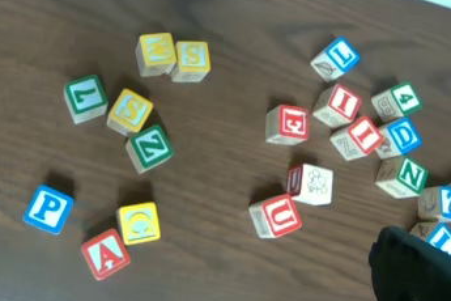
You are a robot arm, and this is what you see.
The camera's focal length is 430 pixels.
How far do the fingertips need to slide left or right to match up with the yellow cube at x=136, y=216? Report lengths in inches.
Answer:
My estimate is 0.9 in left.
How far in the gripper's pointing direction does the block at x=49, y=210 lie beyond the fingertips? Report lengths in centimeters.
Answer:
That'd be 18.9 cm.
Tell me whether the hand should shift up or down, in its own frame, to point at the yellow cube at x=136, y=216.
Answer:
It's down in the gripper's frame.
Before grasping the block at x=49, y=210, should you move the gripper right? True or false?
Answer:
false
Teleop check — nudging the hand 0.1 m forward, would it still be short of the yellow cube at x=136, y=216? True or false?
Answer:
true
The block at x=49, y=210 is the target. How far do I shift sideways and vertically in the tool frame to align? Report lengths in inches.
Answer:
It's 3.5 in left and 5.9 in down.
